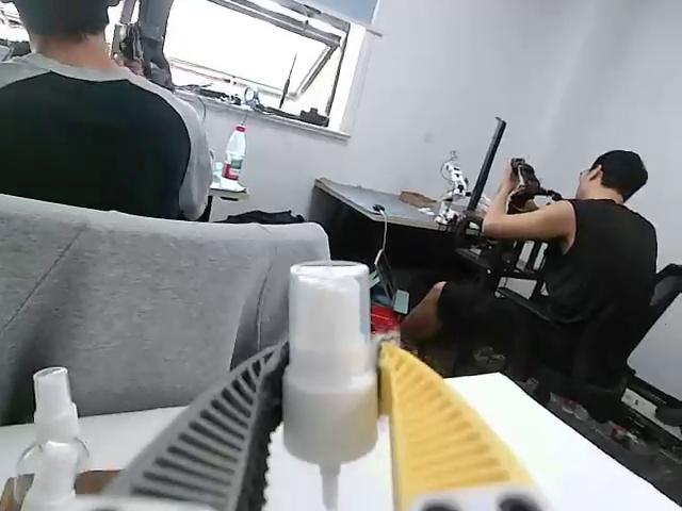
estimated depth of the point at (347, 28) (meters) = 2.54
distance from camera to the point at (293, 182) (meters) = 2.72
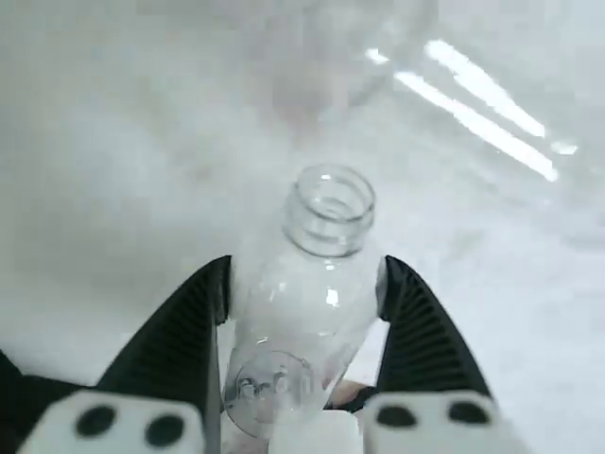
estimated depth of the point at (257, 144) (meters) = 0.14
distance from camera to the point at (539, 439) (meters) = 0.24
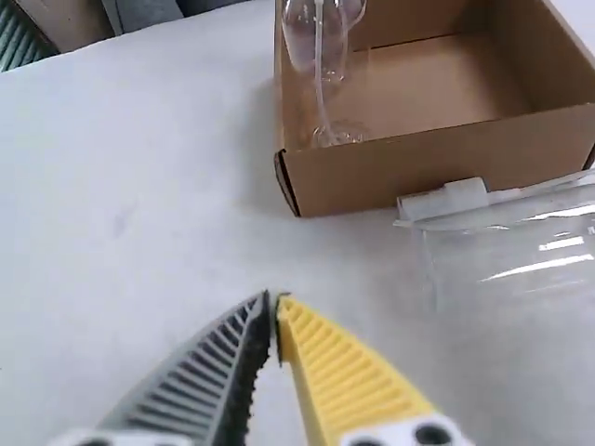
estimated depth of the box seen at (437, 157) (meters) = 0.25
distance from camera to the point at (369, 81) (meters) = 0.36
